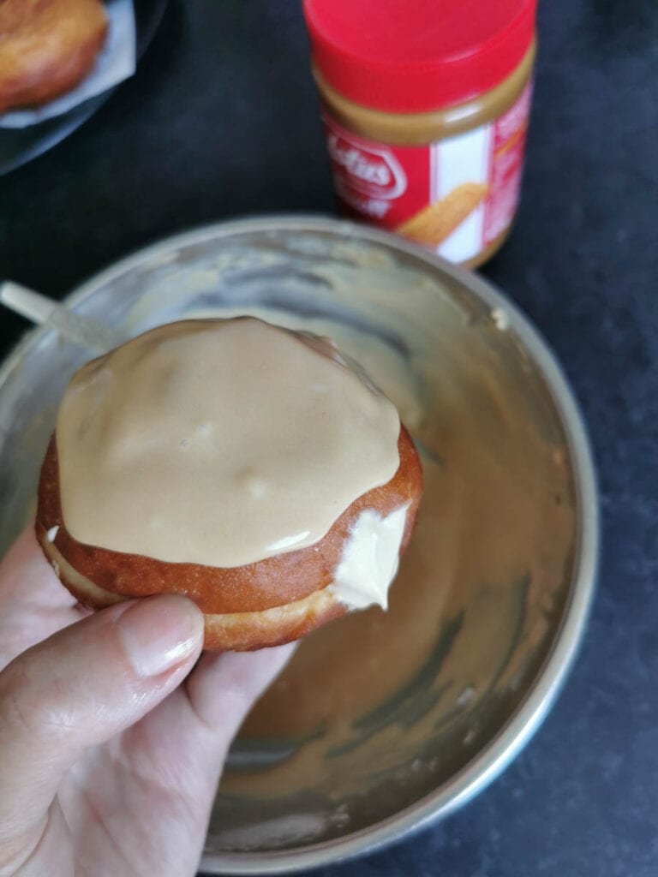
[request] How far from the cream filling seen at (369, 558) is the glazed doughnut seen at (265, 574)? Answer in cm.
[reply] 2.9
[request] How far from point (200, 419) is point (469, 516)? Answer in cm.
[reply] 11.2
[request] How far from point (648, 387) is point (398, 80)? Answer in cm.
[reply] 14.2
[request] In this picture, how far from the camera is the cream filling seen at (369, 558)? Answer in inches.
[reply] 12.6
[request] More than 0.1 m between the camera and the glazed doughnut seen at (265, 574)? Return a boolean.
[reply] True
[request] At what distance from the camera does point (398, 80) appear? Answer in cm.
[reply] 33.4
